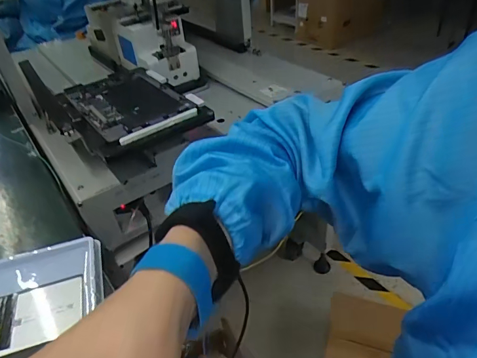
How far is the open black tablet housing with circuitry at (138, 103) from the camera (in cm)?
77.0
